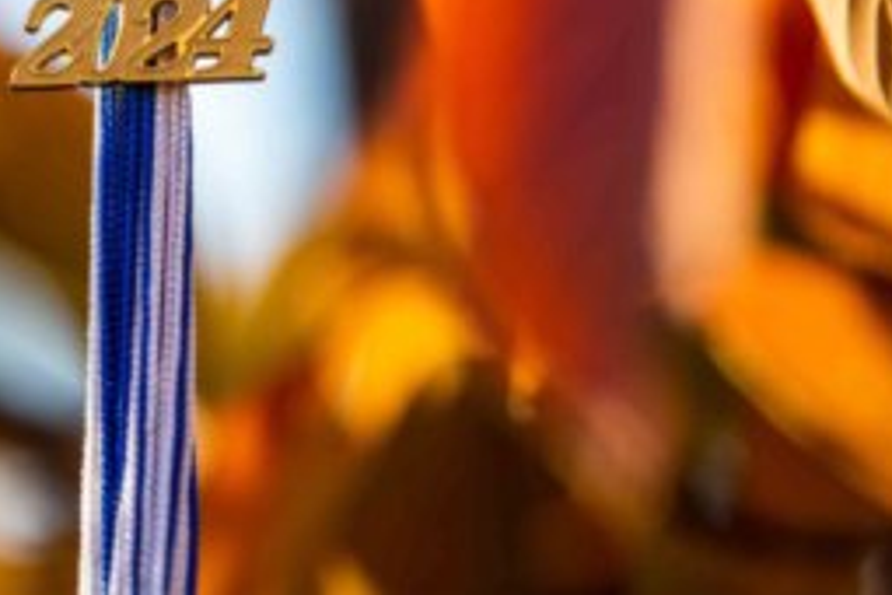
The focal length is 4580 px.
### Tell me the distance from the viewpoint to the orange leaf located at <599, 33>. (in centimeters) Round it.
That's 50 cm.

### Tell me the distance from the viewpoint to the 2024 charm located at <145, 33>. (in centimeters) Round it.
That's 45 cm.

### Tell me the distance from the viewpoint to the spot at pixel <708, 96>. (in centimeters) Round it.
That's 50 cm.

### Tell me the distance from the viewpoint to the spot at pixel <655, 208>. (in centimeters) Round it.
That's 50 cm.

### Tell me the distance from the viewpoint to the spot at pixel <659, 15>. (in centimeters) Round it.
That's 50 cm.

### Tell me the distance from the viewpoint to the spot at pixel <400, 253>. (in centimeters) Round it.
That's 64 cm.

